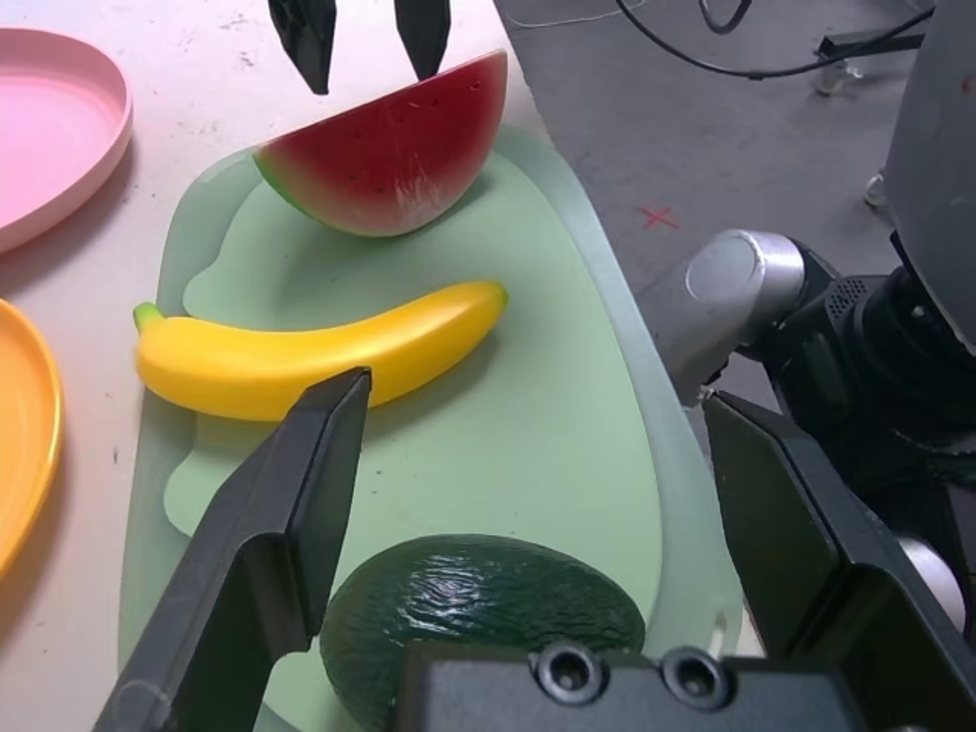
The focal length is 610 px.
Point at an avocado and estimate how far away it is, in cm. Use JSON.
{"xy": [471, 612], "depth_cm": 13.7}
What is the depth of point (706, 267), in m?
0.503
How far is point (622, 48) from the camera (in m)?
1.878
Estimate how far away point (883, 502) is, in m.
0.339
